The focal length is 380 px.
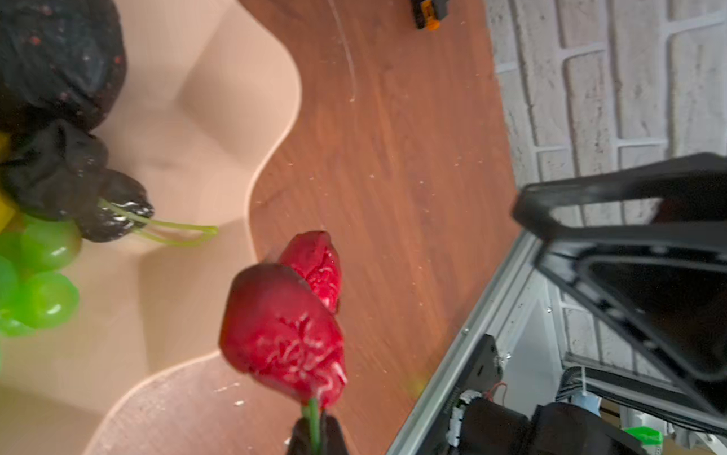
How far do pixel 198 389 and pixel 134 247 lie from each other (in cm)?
10.5

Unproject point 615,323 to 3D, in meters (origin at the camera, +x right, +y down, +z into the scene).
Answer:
(0.089, 0.032, 0.150)

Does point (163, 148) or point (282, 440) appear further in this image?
point (282, 440)

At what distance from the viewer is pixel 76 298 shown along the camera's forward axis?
125mm

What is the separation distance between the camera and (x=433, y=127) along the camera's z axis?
38.9 cm

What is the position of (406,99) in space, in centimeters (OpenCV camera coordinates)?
(3.7, -10.9, 35.0)

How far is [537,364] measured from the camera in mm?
652

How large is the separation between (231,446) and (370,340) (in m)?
0.136

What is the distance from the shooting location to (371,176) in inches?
12.56

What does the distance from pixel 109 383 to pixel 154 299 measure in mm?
32

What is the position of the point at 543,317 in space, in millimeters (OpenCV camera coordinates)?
(290, 137, 668)

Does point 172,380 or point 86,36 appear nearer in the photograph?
point 86,36

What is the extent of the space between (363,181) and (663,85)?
1.243 feet

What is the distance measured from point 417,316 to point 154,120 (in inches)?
11.71

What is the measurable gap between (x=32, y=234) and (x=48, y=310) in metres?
0.025

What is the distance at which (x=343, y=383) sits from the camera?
9.3 cm

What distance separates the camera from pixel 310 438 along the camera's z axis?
84 mm

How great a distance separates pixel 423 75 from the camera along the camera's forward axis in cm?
36.7

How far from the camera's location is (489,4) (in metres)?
0.506

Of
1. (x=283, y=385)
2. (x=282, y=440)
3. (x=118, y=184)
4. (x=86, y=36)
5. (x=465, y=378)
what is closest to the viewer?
(x=283, y=385)

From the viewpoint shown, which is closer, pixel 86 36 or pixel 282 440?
pixel 86 36

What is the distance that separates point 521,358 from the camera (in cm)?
59.8

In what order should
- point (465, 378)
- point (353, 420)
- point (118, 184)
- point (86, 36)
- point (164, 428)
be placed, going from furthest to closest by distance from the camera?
1. point (465, 378)
2. point (353, 420)
3. point (164, 428)
4. point (118, 184)
5. point (86, 36)
